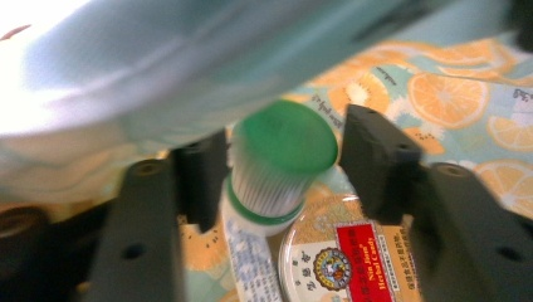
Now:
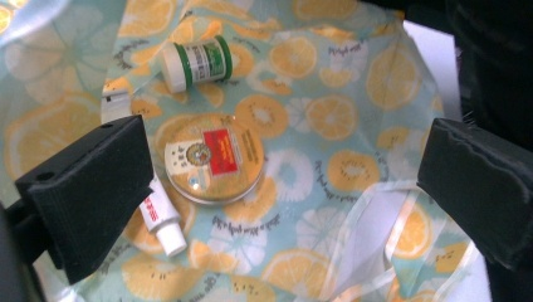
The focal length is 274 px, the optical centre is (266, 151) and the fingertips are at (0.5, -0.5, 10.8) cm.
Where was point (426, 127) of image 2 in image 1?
out of view
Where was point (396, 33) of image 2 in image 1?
out of view
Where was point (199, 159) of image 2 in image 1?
[333, 277]
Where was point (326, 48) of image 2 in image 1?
[509, 89]
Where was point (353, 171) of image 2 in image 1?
out of view
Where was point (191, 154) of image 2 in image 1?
[321, 267]
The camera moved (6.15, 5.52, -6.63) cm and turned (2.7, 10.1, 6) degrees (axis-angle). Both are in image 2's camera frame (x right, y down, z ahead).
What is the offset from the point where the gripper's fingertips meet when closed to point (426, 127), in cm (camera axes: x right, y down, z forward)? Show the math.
Match in image 1: out of view, so can't triangulate
Estimated depth ≈ 21.0 cm
Right of the camera = (x − centre x) × depth ÷ focal length = (426 − 266) × 21.0 ÷ 274 = 12.3 cm
Down from the camera = (y − centre y) × depth ÷ focal length = (127 − 151) × 21.0 ÷ 274 = -1.8 cm
From the fingertips = (right, down, depth) − fingertips = (12.3, -1.8, 21.0) − (0.5, -0.5, 10.8) = (11.8, -1.3, 10.2) cm
If I closed now, would that point be between the fingertips? no
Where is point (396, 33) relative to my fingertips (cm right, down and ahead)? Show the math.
Match in image 1: out of view, so can't triangulate
Estimated depth ≈ 22.0 cm
Right of the camera ≈ 10.6 cm
Down from the camera ≈ -9.6 cm
From the fingertips = (right, down, depth) − fingertips = (10.6, -9.6, 22.0) − (0.5, -0.5, 10.8) = (10.1, -9.1, 11.2) cm
If I closed now, would that point be between the fingertips? no
